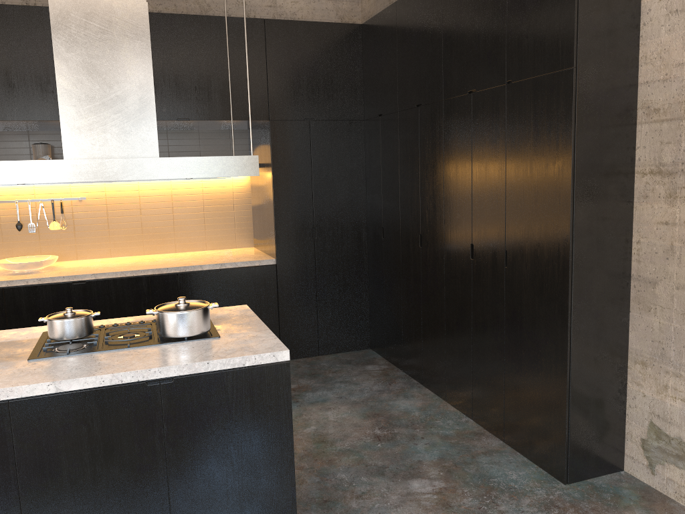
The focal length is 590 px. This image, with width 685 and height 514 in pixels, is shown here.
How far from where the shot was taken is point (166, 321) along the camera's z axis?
2740 millimetres

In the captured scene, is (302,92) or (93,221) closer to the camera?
(302,92)

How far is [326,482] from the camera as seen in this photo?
330cm

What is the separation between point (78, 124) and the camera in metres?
2.44

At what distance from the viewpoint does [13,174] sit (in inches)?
91.5

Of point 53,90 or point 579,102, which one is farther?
point 53,90

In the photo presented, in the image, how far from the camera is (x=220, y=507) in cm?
255

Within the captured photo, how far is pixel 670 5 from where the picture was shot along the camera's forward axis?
2.82 meters

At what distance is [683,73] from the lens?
2780 millimetres

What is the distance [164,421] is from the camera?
242cm

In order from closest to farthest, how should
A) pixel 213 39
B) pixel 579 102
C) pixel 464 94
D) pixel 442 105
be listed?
1. pixel 579 102
2. pixel 464 94
3. pixel 442 105
4. pixel 213 39

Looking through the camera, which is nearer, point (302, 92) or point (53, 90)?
point (53, 90)

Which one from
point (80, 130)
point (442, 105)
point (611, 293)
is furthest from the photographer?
point (442, 105)

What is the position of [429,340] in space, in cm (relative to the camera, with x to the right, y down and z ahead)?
(67, 64, 457)

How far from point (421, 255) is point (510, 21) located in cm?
184

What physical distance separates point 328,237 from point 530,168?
252cm

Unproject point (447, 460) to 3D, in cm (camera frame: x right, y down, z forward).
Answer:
(62, 120, 350)

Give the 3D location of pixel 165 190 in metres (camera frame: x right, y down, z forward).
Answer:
(-1.76, -0.66, 5.91)

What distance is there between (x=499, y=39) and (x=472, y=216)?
108 cm

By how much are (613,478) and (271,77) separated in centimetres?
394

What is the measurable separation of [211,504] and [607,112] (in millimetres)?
2644

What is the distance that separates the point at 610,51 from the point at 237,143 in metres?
3.97

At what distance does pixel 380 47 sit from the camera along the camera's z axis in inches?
196
